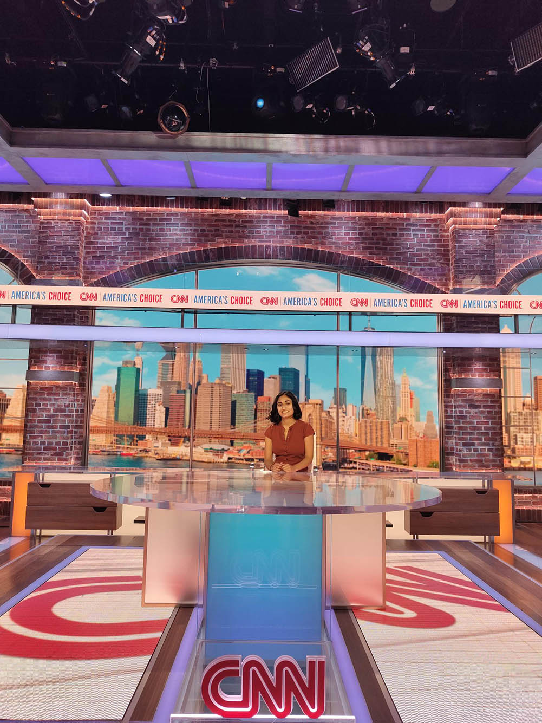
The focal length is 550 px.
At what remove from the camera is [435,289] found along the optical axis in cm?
690

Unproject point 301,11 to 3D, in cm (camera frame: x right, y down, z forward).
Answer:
(22, -256, 405)

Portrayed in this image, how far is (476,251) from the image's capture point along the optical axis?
6.74 metres

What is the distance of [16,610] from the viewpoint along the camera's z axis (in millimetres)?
3449

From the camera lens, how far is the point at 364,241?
6.96 m

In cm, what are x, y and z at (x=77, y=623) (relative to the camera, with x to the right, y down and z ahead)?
(-115, 155, 329)

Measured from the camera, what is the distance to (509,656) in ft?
9.53

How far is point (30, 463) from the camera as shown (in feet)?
21.0

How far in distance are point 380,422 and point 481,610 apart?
3.36m

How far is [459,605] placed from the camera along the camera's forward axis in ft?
12.3

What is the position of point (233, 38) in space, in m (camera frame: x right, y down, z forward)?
(-0.31, -2.60, 4.46)

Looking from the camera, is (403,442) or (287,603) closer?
(287,603)

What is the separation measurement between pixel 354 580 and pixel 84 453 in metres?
4.22

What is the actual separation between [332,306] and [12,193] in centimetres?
432

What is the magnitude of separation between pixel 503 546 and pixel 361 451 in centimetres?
191

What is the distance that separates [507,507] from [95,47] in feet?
18.8

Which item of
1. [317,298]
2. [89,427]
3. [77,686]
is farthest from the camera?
[89,427]

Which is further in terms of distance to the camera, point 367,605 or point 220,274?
point 220,274

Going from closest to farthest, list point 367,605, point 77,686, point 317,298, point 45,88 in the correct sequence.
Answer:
1. point 77,686
2. point 367,605
3. point 45,88
4. point 317,298

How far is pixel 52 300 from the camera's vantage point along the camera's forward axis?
222 inches

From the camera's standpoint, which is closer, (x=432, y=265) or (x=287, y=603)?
(x=287, y=603)

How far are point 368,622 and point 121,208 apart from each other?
18.2 ft

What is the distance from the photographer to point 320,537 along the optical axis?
8.72 ft
